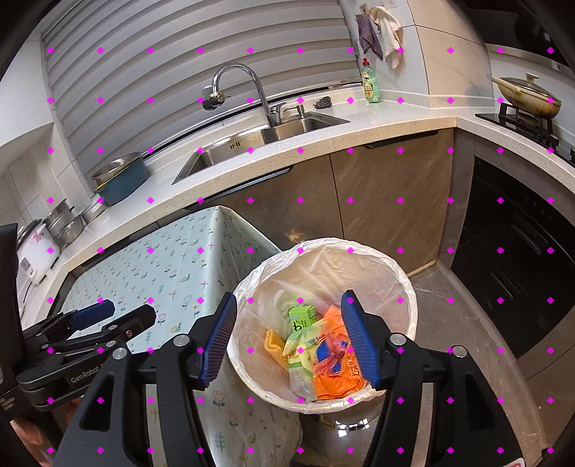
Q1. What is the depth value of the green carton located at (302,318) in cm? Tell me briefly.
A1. Depth: 38.0 cm.

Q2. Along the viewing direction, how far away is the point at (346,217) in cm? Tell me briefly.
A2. Close to 68.0 cm.

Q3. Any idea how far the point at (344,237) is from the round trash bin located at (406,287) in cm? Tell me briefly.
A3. 49.2 cm

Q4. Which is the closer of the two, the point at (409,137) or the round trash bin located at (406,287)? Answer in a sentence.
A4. The round trash bin located at (406,287) is closest.

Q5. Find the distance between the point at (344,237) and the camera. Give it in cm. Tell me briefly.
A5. Estimated at 72.9 cm.

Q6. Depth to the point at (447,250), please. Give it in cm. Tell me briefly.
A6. Estimated at 86.7 cm.

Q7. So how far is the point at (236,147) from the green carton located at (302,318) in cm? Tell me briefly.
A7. 82.0 cm or so.

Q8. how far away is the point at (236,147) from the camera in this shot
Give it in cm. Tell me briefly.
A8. Maybe 92.1 cm.

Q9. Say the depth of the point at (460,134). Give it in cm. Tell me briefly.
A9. Around 53.1 cm.

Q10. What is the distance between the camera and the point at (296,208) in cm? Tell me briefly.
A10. Approximately 62.2 cm.

